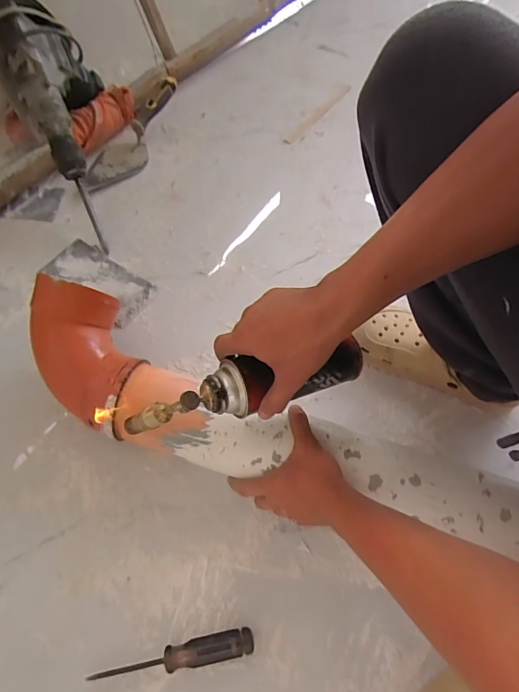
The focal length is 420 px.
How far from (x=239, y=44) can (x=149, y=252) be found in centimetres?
73.4

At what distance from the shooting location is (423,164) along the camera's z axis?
411 mm

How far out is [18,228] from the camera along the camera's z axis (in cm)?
81.2

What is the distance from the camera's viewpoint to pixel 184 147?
37.67 inches

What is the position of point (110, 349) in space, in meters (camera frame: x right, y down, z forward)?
(-0.207, 0.005, 0.584)

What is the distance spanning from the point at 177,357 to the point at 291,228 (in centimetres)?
34.5

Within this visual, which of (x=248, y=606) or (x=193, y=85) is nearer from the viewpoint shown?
(x=248, y=606)

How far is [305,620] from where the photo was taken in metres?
0.51

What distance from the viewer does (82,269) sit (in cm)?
77.1

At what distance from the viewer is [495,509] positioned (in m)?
0.48

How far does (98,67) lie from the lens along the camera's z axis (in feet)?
3.61

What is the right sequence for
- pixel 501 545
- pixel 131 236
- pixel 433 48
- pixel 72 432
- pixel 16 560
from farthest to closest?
pixel 131 236 > pixel 72 432 > pixel 16 560 > pixel 501 545 > pixel 433 48

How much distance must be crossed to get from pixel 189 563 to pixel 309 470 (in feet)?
0.70

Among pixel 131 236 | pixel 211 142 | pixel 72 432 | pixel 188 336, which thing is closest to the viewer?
pixel 72 432

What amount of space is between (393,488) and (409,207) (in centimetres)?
31.2

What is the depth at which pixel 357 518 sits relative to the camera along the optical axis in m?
0.38

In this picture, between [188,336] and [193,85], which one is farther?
[193,85]

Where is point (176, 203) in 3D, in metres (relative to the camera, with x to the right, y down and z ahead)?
(-0.168, -0.284, 0.859)

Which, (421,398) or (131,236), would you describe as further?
(131,236)

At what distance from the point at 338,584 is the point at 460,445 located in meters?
0.28

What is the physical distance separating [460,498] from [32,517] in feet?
1.79

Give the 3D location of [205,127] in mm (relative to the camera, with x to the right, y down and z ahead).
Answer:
(-128, -519, 1029)

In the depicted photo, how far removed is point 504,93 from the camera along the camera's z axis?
1.203 ft
